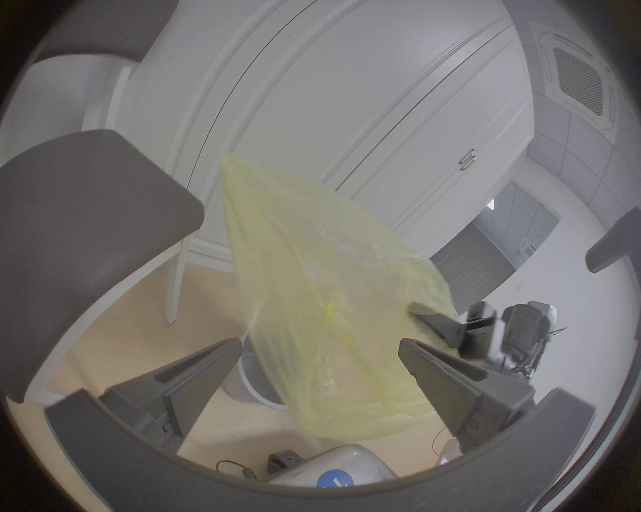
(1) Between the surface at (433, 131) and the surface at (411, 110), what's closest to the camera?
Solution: The surface at (411, 110)
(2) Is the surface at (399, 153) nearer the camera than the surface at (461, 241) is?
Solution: Yes
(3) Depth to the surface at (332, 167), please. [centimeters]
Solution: 48.4 cm
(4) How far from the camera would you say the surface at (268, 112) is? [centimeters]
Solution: 32.8 cm
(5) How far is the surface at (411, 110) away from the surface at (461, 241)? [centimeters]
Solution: 599.3 cm
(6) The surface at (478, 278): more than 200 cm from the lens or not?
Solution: Yes
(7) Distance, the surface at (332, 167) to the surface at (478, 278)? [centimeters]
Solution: 568.6 cm
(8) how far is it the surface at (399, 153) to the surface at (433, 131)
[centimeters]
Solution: 15.9 cm
